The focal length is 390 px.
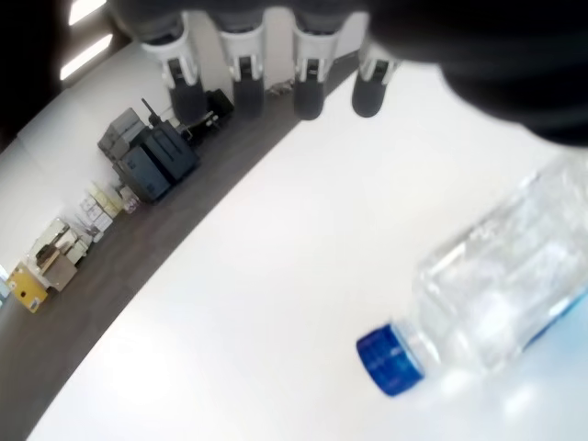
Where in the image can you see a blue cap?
(390, 361)

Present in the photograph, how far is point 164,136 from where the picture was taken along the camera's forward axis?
16.141ft

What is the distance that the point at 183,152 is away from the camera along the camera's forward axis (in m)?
5.061

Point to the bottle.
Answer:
[501,289]

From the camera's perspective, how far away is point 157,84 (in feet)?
22.748
